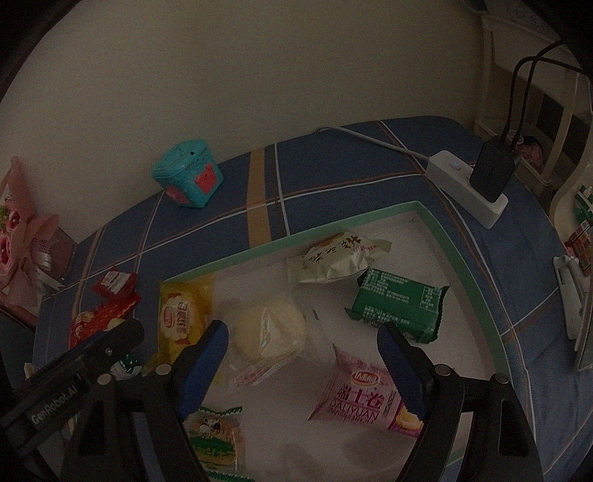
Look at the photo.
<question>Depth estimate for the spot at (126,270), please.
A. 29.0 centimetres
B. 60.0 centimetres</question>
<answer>A</answer>
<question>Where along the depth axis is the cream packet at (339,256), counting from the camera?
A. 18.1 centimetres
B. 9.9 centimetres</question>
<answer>A</answer>
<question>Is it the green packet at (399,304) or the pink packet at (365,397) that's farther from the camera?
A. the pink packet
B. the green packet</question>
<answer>B</answer>
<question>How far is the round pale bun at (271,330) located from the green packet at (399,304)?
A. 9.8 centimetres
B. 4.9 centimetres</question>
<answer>A</answer>
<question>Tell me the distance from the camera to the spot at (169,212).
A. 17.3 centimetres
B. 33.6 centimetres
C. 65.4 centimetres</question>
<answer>B</answer>
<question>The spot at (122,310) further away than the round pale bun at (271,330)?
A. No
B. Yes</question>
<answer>B</answer>
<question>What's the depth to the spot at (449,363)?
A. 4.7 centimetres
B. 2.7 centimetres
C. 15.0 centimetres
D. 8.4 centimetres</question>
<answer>C</answer>
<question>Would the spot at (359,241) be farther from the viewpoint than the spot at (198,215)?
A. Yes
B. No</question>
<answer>B</answer>
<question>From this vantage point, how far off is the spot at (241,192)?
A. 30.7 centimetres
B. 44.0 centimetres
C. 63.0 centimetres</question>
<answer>A</answer>
